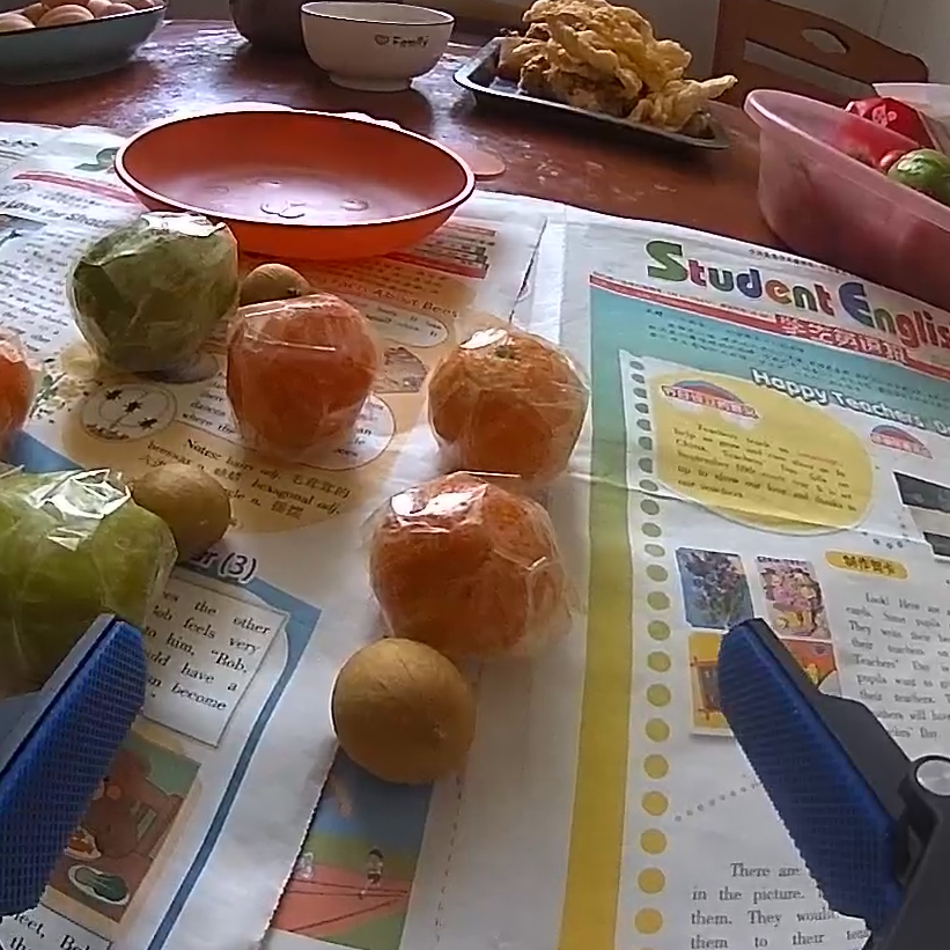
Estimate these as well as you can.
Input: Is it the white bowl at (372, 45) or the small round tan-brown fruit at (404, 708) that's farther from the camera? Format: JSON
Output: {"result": "white bowl"}
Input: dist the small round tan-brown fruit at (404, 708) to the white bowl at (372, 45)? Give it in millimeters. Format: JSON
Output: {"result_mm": 449}
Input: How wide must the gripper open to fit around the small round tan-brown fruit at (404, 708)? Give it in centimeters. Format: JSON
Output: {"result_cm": 2.5}
